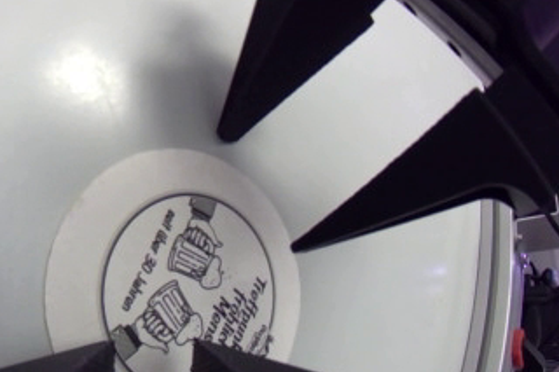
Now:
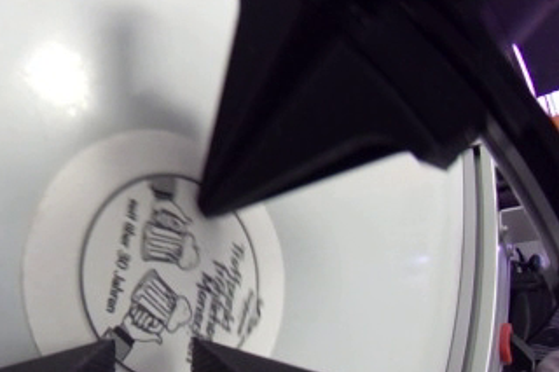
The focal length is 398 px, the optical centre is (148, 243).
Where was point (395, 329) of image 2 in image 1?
[413, 333]
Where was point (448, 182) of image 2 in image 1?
hidden
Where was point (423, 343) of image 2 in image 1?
[439, 349]
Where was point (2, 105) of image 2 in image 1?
[57, 106]
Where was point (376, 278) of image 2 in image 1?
[396, 284]
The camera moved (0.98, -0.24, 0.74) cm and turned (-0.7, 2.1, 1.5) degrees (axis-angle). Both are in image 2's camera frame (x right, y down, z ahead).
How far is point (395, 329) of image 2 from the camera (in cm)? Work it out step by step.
In image 1: (413, 333)
Lens distortion: too large to triangulate
Depth ≈ 20.3 cm
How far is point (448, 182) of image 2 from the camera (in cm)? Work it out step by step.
In image 1: hidden, so can't triangulate
Depth ≈ 28.8 cm
